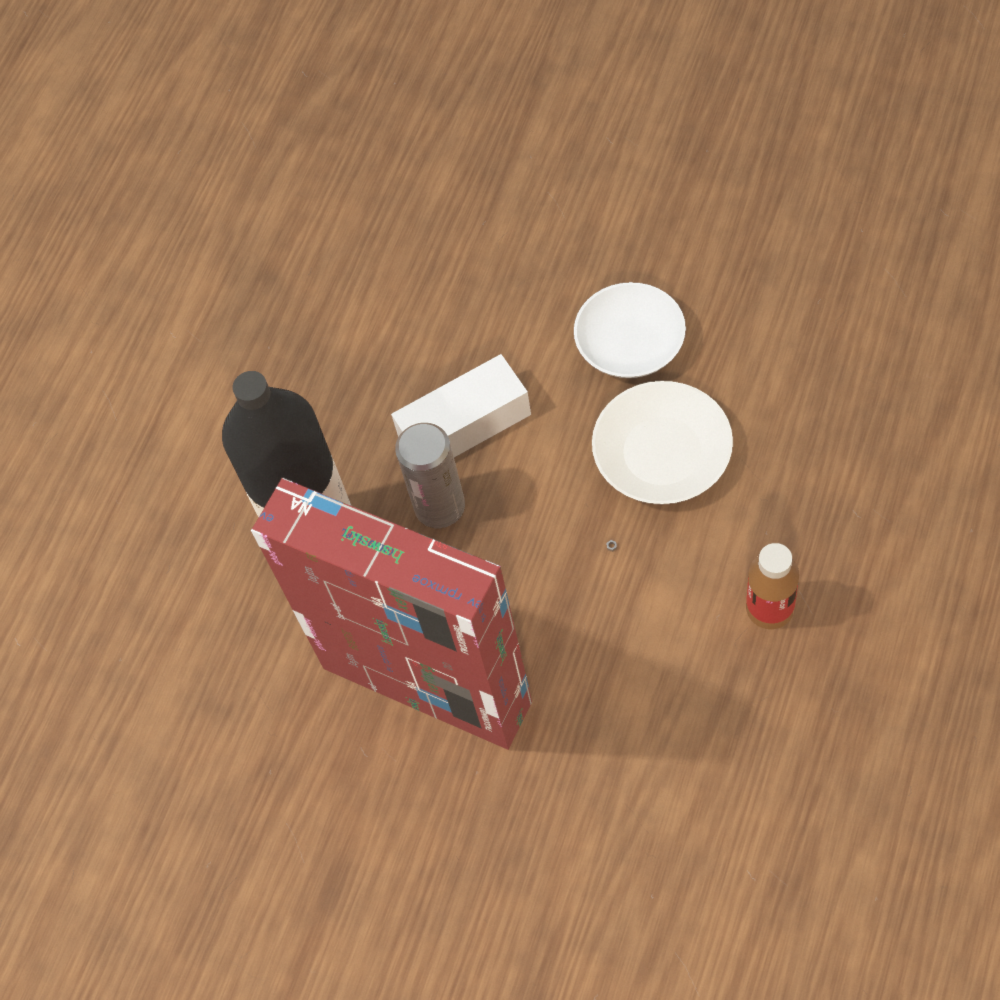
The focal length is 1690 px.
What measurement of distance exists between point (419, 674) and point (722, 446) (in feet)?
1.355

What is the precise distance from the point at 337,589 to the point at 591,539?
0.367 m

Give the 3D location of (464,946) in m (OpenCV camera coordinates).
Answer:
(-0.032, 0.406, 1.533)

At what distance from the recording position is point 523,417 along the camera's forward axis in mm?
1775

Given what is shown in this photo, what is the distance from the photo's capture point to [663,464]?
173.2cm

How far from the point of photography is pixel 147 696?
5.498 feet

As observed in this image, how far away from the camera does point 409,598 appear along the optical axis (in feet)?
4.445

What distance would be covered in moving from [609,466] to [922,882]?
0.507 meters

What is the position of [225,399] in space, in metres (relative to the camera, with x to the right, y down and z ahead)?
(-0.297, -0.109, 1.826)

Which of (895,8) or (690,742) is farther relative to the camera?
(895,8)

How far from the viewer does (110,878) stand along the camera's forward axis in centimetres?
159.5

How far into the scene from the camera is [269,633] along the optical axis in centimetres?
169.4

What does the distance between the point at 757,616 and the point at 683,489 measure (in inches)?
6.28

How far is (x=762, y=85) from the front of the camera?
6.392ft

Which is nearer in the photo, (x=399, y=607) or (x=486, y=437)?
(x=399, y=607)

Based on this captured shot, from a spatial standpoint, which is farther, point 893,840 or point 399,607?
point 893,840

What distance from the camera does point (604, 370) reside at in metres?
1.761
